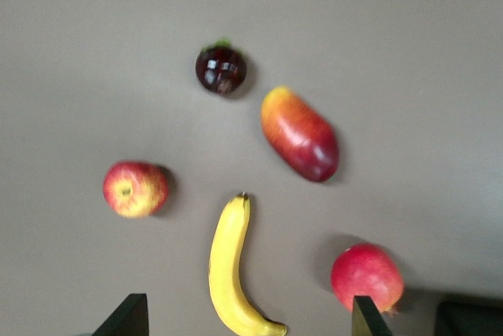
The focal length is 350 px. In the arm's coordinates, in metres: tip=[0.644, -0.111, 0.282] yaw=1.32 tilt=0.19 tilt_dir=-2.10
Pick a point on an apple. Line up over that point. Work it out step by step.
Apple: at (136, 190)
Going straight down, the gripper lands at: (305, 222)
Offset right in the image ≈ -0.196 m
Offset up in the image ≈ 0.045 m
Image right, in the arm's axes = (cos(yaw), sin(yaw)) = (cos(1.32), sin(1.32)) = (0.248, 0.969)
Image up, in the arm's axes = (-sin(yaw), cos(yaw)) = (-0.969, 0.248)
Move = offset right × image right + offset up × image up = -0.196 × (0.248, 0.969) + 0.045 × (-0.969, 0.248) = (-0.092, -0.179) m
New position = tip + move = (0.644, -0.111) + (-0.092, -0.179) = (0.552, -0.290) m
Distance to move = √((-0.092)² + (-0.179)²) = 0.201 m
Lined up before moving (within 0.02 m)? 0.201 ≥ 0.02, so no
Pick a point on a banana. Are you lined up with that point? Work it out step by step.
Banana: at (239, 316)
Going straight down, the gripper lands at: (305, 222)
Offset right in the image ≈ -0.083 m
Offset up in the image ≈ -0.116 m
Image right, in the arm's axes = (cos(yaw), sin(yaw)) = (cos(1.32), sin(1.32)) = (0.248, 0.969)
Image up, in the arm's axes = (-sin(yaw), cos(yaw)) = (-0.969, 0.248)
Move = offset right × image right + offset up × image up = -0.083 × (0.248, 0.969) + (-0.116) × (-0.969, 0.248) = (0.092, -0.109) m
New position = tip + move = (0.644, -0.111) + (0.092, -0.109) = (0.736, -0.220) m
Distance to move = √(0.092² + (-0.109)²) = 0.143 m
Lined up (within 0.02 m)? 0.143 ≥ 0.02, so no
